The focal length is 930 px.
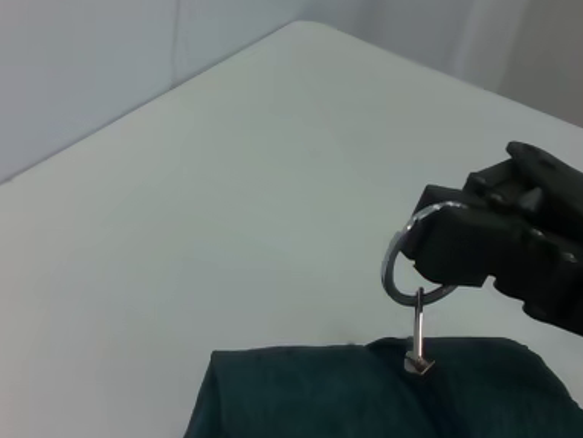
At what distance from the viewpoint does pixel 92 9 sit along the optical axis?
565 mm

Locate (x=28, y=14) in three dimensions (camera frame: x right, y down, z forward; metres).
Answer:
(-0.145, -0.113, 0.518)

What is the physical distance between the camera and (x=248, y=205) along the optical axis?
0.603 m

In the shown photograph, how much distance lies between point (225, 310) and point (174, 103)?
8.44 inches

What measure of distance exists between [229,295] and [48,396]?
123mm

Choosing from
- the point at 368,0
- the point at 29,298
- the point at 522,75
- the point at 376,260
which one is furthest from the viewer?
the point at 522,75

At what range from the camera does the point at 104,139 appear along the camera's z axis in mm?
628

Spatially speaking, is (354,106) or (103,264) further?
(354,106)

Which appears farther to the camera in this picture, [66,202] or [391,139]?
[391,139]

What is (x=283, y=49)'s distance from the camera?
0.776 meters

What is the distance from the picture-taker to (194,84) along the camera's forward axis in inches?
27.71

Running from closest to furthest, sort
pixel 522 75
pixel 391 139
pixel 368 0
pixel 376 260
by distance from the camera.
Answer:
1. pixel 376 260
2. pixel 391 139
3. pixel 368 0
4. pixel 522 75

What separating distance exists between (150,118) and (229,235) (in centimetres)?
13.2

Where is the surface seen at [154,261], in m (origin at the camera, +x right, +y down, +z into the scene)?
(-0.080, 0.025, 0.543)

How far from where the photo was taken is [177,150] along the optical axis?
635 millimetres

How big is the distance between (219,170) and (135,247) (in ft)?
0.335

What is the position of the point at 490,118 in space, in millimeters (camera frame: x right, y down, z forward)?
(160, -81, 751)

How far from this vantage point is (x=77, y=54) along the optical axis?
1.878 ft

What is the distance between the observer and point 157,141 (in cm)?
63.9

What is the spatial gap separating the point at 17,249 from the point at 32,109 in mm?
89

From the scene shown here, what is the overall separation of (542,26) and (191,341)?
3.676 ft

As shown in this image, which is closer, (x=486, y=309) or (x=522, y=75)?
(x=486, y=309)

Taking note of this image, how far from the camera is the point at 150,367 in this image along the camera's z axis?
1.573 ft
